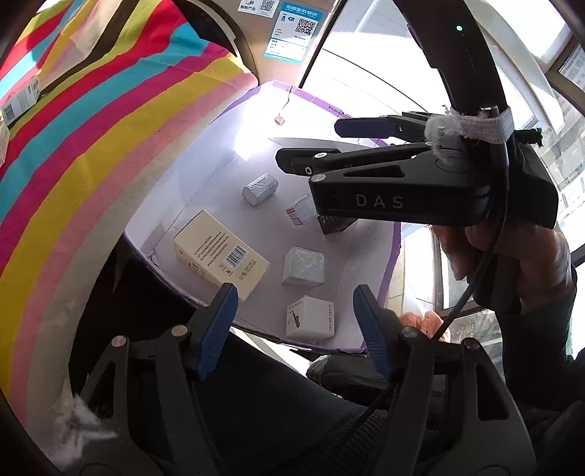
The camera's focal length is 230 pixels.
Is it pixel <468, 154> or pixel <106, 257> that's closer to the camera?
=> pixel <468, 154>
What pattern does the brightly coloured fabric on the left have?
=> Multicoloured stripes
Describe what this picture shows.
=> A person's hand holds a black gripper device near a pale bin containing several small boxes, with a colourful striped fabric to the left.
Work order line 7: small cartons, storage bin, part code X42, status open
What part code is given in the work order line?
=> X42
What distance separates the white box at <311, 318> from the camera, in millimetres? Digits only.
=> 231
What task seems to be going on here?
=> Someone seems to be using a hand-held gripper to pick up or sort small boxes in a bin.
